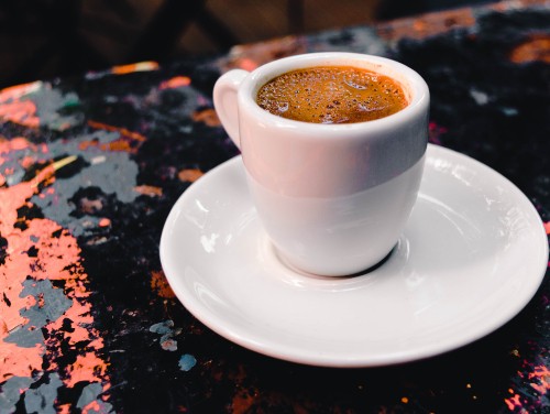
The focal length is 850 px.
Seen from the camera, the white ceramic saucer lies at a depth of 26.4 centimetres.
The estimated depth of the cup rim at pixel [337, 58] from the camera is 30.4 centimetres.
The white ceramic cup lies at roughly 25.6 centimetres from the camera.
